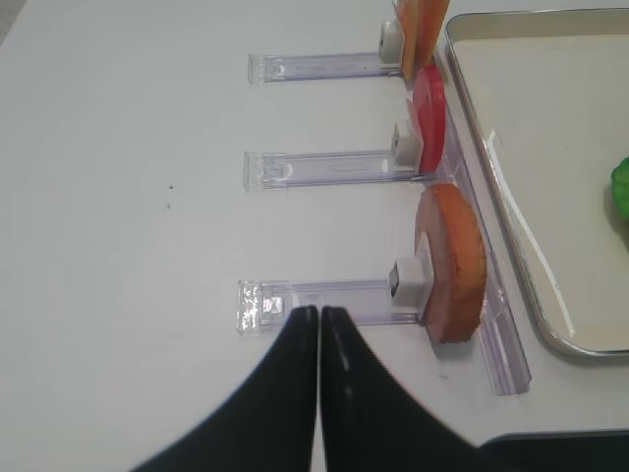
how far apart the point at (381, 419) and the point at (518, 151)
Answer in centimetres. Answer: 35.8 centimetres.
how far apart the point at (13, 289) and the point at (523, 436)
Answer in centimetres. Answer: 33.8 centimetres.
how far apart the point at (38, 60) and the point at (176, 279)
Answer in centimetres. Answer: 30.3 centimetres.
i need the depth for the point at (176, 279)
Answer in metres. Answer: 0.337 metres.
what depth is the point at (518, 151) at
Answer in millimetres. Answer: 383 millimetres.
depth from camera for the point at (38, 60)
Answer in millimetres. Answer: 482 millimetres.
